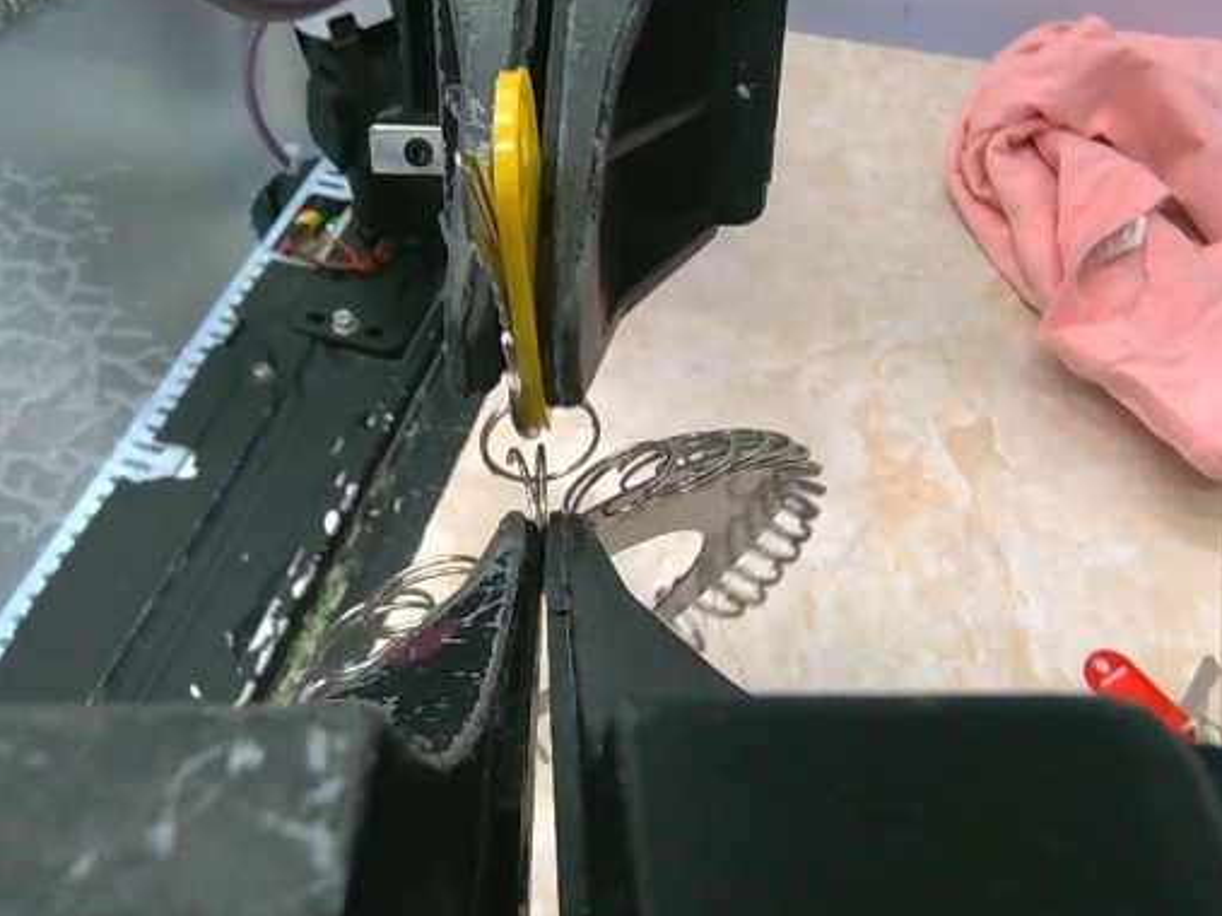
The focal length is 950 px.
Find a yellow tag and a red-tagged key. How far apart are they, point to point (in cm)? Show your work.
Yellow tag: at (514, 133), depth ≈ 9.5 cm
Red-tagged key: at (1109, 664), depth ≈ 39.9 cm
Difference across the image ≈ 27.1 cm
Depth difference = 39.9 - 9.5 = 30.4 cm
Total distance = sqrt(difference across the image^2 + depth difference^2) = sqrt(27.1^2 + 30.4^2) = 40.7 cm
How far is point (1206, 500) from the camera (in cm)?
44.3
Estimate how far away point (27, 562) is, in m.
0.44
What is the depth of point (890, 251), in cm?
54.4
